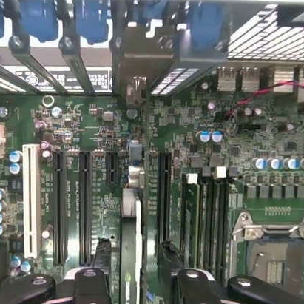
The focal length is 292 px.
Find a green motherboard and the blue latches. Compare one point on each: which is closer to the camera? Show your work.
Green motherboard: pixel (241, 135), depth: about 23.2 cm
Blue latches: pixel (37, 16), depth: about 10.1 cm
Depths: 10.1 < 23.2
Closer to the camera: blue latches
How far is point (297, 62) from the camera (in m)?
0.193
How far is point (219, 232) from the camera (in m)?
0.234
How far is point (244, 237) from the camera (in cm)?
23.3
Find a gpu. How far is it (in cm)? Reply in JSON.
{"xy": [134, 216], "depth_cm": 15.9}
